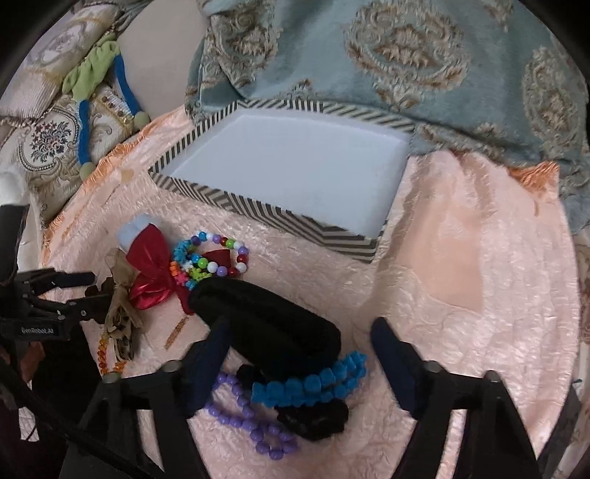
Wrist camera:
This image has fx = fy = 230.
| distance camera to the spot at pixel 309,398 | 0.121m |
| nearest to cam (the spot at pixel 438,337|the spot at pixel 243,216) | the spot at pixel 438,337 |
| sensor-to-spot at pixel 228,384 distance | 0.142m |
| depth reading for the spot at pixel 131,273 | 0.190m |
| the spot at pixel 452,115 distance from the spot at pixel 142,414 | 0.547m |
